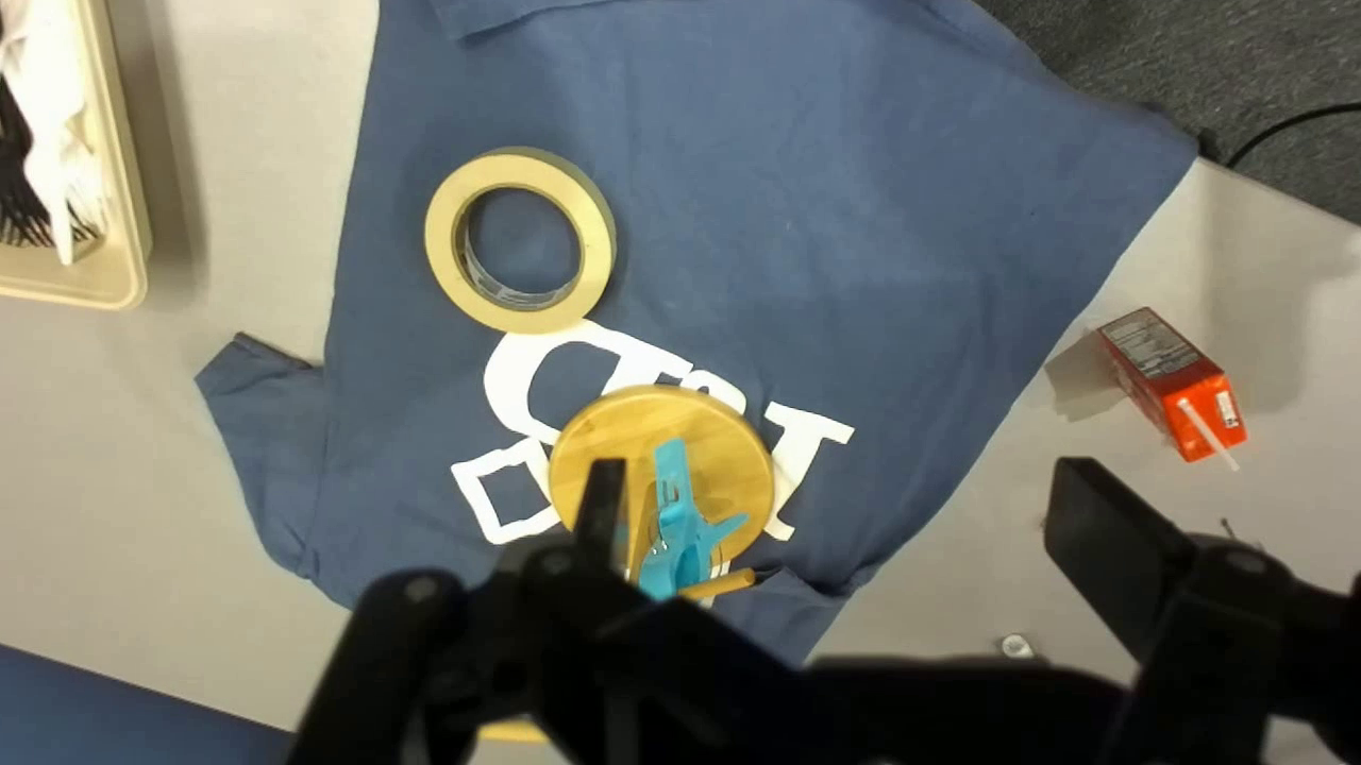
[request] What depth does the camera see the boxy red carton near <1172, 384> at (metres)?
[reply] 0.410
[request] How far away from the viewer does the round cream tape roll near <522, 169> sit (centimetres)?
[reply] 43.6
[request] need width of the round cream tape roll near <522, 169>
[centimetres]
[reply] 11.9
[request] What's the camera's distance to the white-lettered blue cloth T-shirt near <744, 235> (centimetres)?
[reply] 47.8
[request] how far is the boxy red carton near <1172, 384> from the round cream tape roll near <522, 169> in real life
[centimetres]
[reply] 36.8
